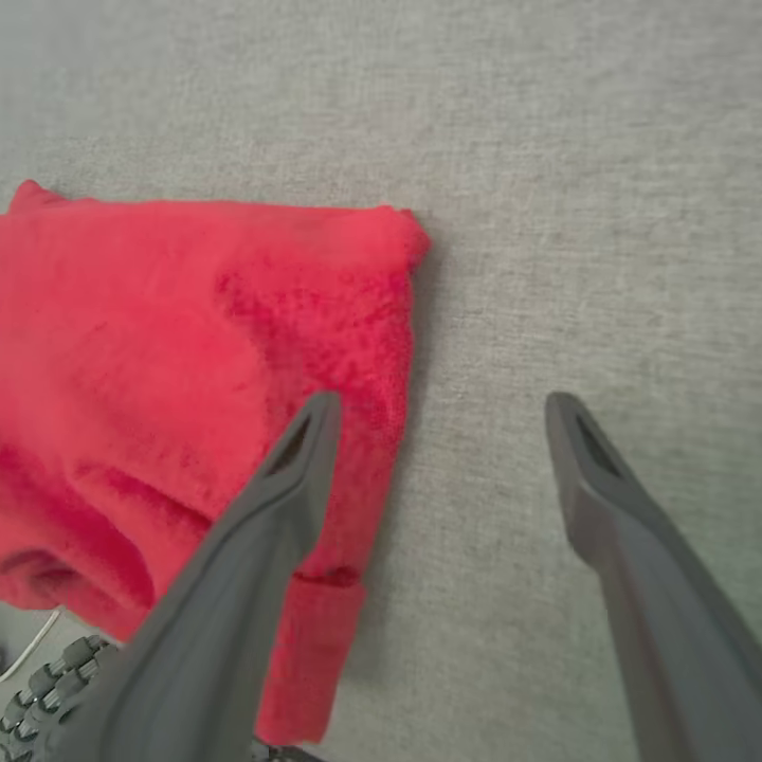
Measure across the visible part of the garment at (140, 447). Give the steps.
Real span ≈ 13.6 cm
Edge pixels: (116, 636), (172, 202)
Apparent span = √((172 − 116)² + (636 − 202)²) = 438 px
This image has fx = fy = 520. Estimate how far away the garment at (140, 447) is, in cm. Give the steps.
Distance from the camera = focal length × real span ÷ apparent span = 520 × 13.6 ÷ 438 = 16.1 cm
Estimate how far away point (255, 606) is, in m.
0.07
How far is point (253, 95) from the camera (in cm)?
19.0
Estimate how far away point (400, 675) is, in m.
0.14
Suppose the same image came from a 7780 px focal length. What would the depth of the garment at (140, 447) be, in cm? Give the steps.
Distance from the camera = focal length × real span ÷ apparent span = 7780 × 13.6 ÷ 438 = 241.6 cm
